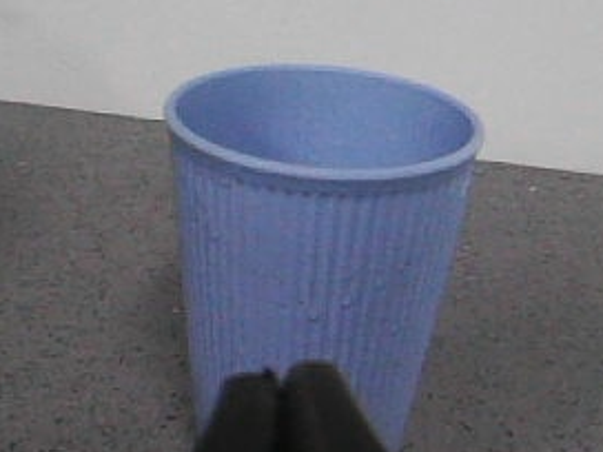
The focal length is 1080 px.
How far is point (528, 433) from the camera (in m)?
0.337
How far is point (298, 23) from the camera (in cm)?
55.5
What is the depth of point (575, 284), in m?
0.435
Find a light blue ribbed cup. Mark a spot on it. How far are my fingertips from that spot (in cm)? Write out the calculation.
Where the fingertips would meet: pixel (294, 448), depth: about 11.7 cm
Light blue ribbed cup: pixel (320, 176), depth: about 23.9 cm
Forward = object depth - fingertip depth = 23.9 - 11.7 = 12.2 cm
Right of the fingertips: about 0.7 cm
Down from the fingertips: about -2.7 cm
Straight-line distance = sqrt(forward^2 + right^2 + down^2) = sqrt(12.2^2 + 0.7^2 + (-2.7)^2) = 12.5 cm
